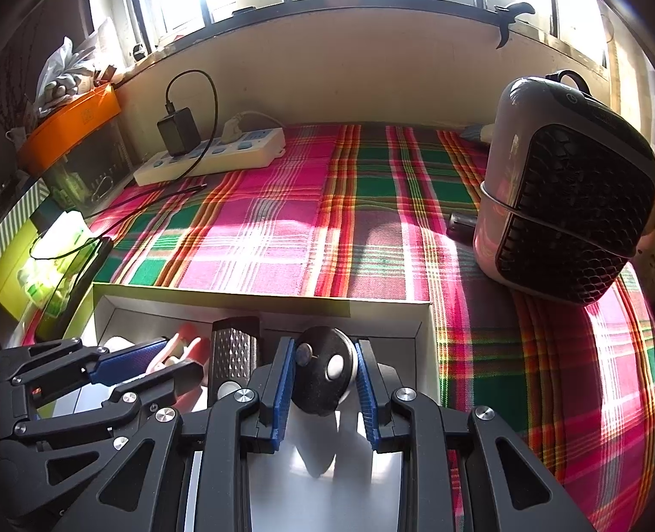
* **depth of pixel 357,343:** 113 mm
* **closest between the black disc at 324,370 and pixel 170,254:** The black disc at 324,370
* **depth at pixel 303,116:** 375 mm
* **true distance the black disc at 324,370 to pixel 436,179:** 223 mm
